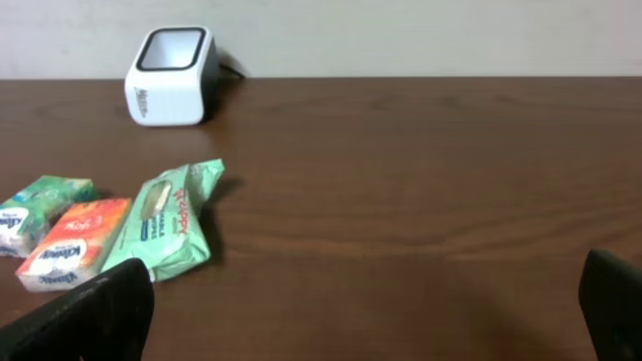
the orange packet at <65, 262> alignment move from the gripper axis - Left by 200 millimetres, down by 120 millimetres.
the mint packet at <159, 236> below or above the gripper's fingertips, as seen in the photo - Above.
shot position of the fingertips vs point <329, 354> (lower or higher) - Higher.
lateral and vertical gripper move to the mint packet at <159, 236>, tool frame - Left by 140 millimetres, down by 111 millimetres.
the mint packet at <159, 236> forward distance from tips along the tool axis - 166 millimetres.
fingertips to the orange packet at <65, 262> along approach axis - 149 millimetres.
